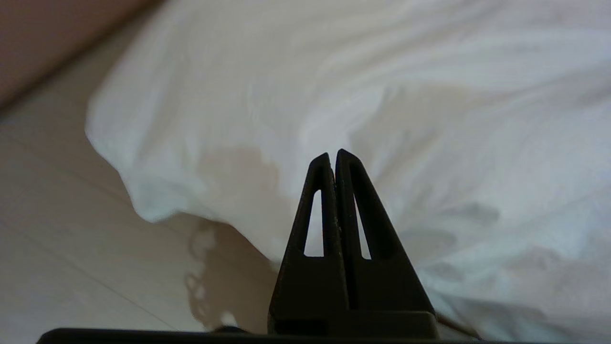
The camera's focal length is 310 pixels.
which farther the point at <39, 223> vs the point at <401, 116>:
the point at <39, 223>
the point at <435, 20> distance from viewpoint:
386 millimetres
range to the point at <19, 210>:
834 millimetres
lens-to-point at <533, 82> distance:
349 millimetres
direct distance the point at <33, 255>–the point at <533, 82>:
1108 millimetres
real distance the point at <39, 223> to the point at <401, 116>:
972 millimetres
